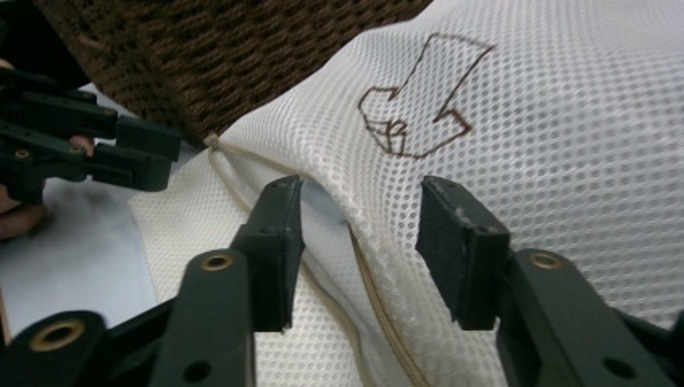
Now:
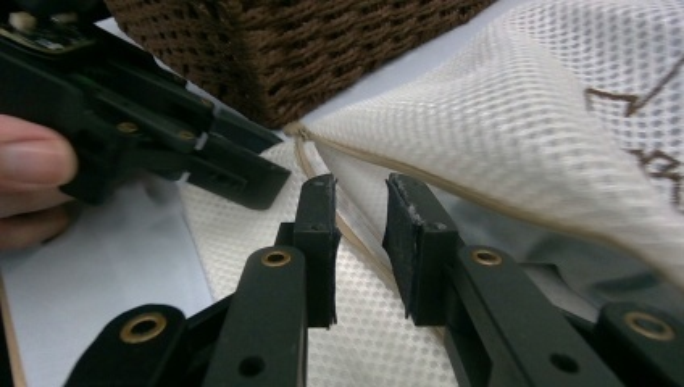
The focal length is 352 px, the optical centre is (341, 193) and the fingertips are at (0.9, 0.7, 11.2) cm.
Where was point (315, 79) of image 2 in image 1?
[228, 94]
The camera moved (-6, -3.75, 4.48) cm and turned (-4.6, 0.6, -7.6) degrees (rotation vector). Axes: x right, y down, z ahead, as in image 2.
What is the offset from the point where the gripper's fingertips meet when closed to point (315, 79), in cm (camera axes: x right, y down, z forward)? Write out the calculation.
In image 1: (228, 94)
Lens distortion: small
Corrected for the turn = (228, 94) rotated by (4.6, -0.6, 7.6) degrees = (237, 47)
Disparity in x = 237 - 315 = -78 px
Pixels from centre = 237 - 341 = -104 px
Depth = (focal length · move right - pixels from centre · move ahead) / disparity = (352 · (-6) - (-104) · 4.48) / (-78) = (-2112 - (-465.92)) / (-78) = -1646.08 / (-78) = 21.1 cm
Right of the camera = (x - centre x) · depth / focal length = (315 - 341) · 21.1 / 352 = -1.6 cm
Down from the camera = (y - centre y) · depth / focal length = (79 - 193) · 21.1 / 352 = -6.8 cm
From the fingertips = (right, down, depth) - fingertips = (-1.6, -6.8, 21.1) - (0.9, 0.7, 11.2) = (-2.5, -7.5, 9.9) cm
If I closed now, would that point be between the fingertips? no
